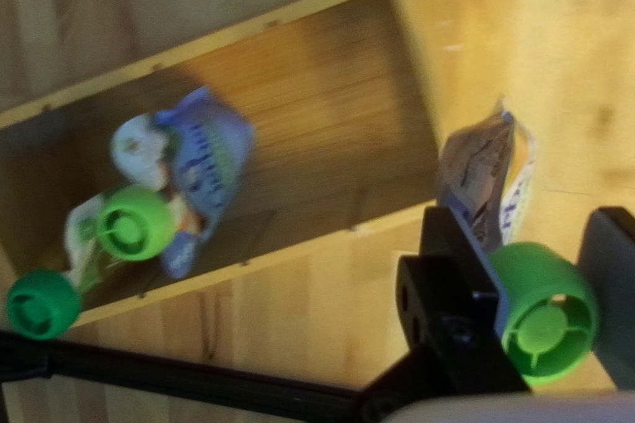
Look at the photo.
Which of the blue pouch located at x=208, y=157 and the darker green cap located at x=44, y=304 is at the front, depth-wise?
darker green cap
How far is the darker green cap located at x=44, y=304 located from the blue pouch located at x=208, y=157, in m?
0.116
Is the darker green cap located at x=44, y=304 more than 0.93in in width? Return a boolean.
true
